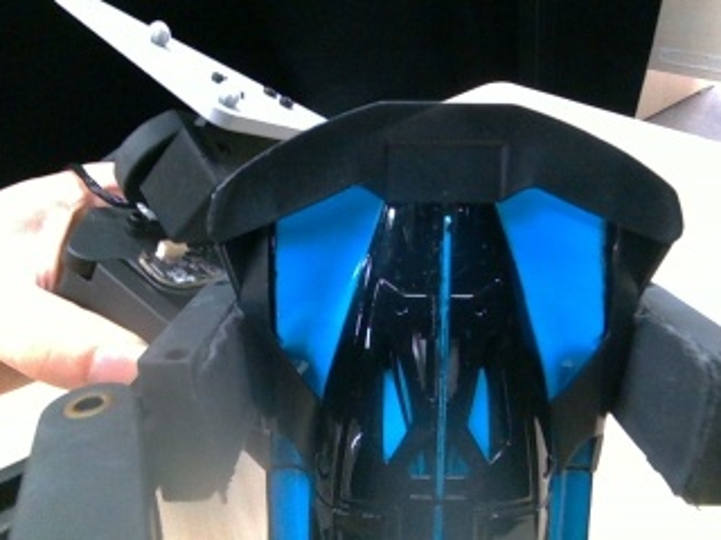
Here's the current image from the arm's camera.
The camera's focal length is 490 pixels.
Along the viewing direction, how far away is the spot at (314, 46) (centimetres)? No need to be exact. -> It's about 101 centimetres away.
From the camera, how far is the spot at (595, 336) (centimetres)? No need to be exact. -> Close to 7 centimetres.
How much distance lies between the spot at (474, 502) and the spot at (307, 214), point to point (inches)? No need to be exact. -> They're about 2 inches apart.
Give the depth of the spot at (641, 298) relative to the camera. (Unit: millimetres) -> That's 74 millimetres.
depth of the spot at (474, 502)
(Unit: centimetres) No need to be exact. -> Approximately 7 centimetres.
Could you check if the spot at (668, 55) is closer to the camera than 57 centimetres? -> No
